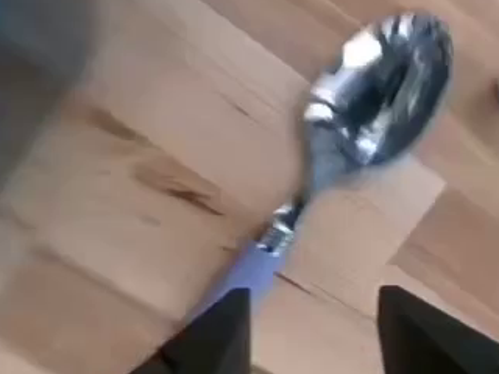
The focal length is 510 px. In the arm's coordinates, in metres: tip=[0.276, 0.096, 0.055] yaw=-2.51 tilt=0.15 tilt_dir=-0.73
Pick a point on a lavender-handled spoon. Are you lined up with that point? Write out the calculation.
Lavender-handled spoon: at (362, 81)
Spot straight below the gripper: (307, 239)
Error right in the image ≈ 0.016 m
Error up in the image ≈ 0.052 m
Image right, in the arm's axes = (cos(yaw), sin(yaw)) = (cos(-2.51), sin(-2.51)) = (-0.807, -0.590)
Image up, in the arm's axes = (-sin(yaw), cos(yaw)) = (0.590, -0.807)
Move = error right · image right + error up · image up = 0.016 · (-0.807, -0.590) + 0.052 · (0.590, -0.807) = (0.018, -0.051) m
Goal = tip + move = (0.276, 0.096) + (0.018, -0.051) = (0.294, 0.045) m
Distance to move = √(0.018² + (-0.051)²) = 0.054 m
Lined up (within 0.02 m)? 0.054 ≥ 0.02, so no
